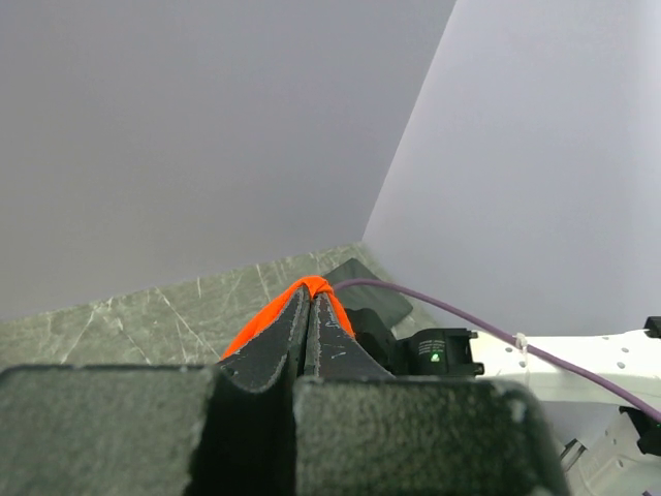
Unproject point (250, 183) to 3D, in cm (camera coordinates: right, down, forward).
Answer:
(-16.1, -13.8, 82.8)

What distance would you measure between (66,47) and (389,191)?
30.45 inches

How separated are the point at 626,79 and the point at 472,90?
281 mm

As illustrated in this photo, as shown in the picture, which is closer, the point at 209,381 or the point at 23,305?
the point at 209,381

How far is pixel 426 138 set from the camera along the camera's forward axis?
0.973 meters

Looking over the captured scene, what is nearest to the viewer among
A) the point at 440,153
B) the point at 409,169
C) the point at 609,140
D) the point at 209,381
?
the point at 209,381

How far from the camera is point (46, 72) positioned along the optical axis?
51.5 centimetres

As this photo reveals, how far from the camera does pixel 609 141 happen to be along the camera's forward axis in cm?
68.7

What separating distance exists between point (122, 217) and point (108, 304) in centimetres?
18.7

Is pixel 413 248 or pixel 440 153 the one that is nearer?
pixel 440 153

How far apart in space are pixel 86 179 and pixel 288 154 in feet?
1.236

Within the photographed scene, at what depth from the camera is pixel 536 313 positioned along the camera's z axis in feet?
2.756

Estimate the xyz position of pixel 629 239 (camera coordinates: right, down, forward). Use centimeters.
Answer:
(52.0, -2.0, 69.2)

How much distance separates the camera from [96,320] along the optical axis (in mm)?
738

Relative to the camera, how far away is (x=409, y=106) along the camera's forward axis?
0.976m

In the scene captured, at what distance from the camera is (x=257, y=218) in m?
0.903

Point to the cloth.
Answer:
(310,285)

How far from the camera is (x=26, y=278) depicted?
26.21 inches
